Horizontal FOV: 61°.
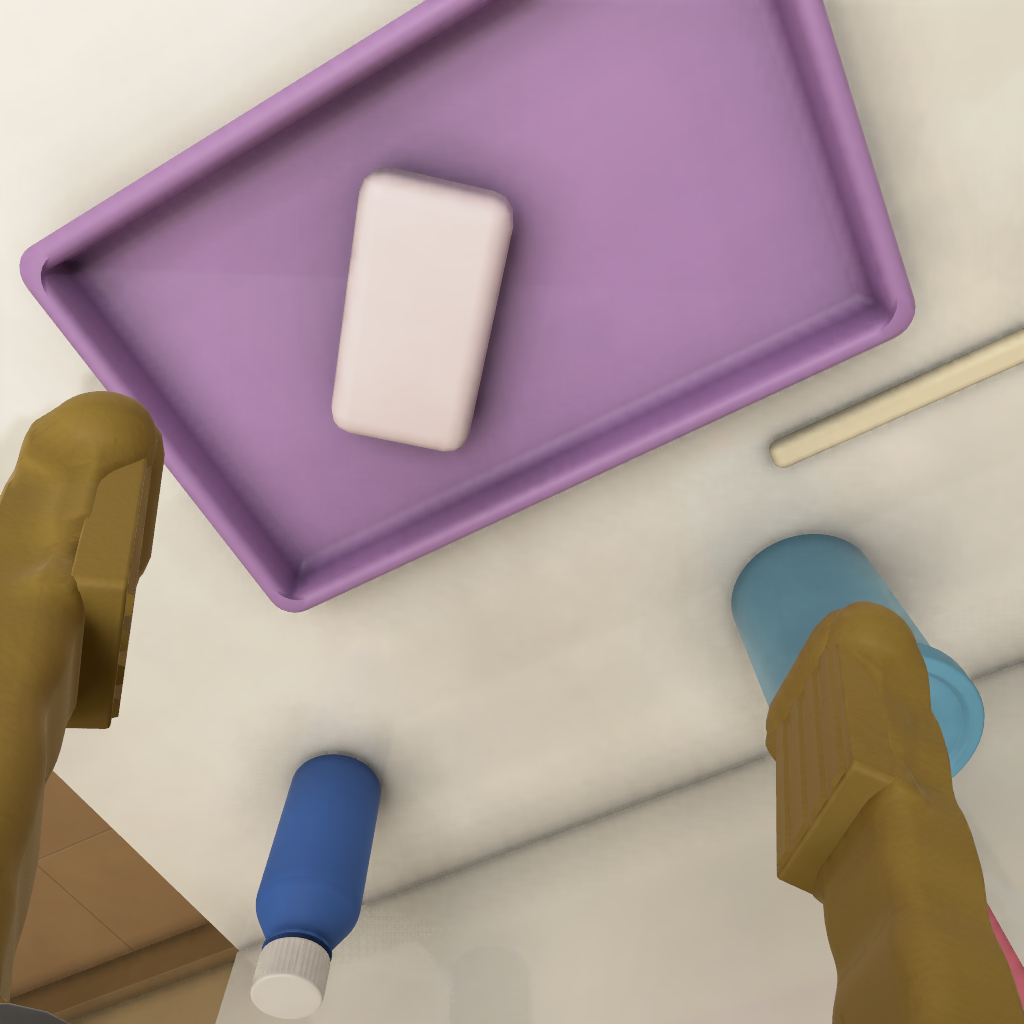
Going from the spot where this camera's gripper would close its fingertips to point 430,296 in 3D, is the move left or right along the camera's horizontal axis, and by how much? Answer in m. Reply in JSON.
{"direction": "left", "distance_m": 0.023}

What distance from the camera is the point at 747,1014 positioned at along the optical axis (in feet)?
1.06

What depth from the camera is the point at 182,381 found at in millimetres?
322

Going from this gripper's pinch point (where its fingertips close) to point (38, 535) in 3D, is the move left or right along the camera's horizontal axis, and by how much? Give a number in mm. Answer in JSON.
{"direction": "left", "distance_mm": 49}

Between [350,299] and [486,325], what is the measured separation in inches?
1.79

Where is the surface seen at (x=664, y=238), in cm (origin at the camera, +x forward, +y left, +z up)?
(29.8, -5.3, 9.4)

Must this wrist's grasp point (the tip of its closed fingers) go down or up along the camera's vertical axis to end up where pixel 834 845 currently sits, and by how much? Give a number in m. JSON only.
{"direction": "down", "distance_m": 0.032}

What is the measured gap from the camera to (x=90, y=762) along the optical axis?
420mm

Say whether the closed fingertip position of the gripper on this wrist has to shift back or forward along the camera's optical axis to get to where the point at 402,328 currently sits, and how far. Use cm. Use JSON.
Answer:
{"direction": "forward", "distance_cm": 15.1}

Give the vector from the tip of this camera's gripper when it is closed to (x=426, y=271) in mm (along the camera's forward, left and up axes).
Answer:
(142, 24, 88)

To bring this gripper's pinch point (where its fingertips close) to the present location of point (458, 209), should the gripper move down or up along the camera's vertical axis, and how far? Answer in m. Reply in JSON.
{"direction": "up", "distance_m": 0.105}

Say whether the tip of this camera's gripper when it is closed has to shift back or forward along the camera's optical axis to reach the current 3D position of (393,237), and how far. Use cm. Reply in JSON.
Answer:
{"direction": "forward", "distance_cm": 13.7}

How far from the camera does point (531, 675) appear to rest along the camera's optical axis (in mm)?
396

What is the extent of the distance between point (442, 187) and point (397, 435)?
0.08 m

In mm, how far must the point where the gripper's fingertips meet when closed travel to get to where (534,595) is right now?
242

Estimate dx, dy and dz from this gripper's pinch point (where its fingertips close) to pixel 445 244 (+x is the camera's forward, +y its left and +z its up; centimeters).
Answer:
(13.8, 1.8, 9.5)

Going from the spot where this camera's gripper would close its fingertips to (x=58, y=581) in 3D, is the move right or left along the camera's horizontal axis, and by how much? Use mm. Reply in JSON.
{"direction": "left", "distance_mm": 43}

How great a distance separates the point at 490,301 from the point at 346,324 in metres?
0.05

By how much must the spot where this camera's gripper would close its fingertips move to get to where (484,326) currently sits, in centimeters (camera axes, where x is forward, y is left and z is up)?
(15.3, 0.6, 7.2)

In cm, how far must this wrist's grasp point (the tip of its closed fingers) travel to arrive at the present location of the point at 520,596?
24.2
